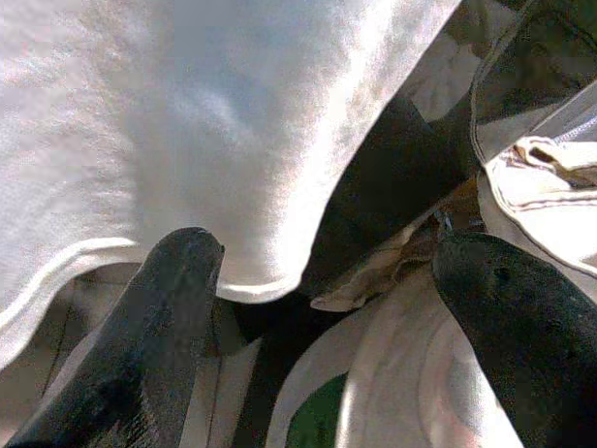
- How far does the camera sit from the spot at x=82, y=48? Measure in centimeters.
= 10.2
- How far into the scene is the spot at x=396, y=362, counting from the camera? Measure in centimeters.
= 24.3
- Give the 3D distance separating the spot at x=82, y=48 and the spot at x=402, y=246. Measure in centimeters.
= 24.0
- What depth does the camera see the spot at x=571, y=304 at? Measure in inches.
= 2.6
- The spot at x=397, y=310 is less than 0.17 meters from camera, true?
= no
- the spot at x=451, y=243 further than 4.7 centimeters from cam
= yes
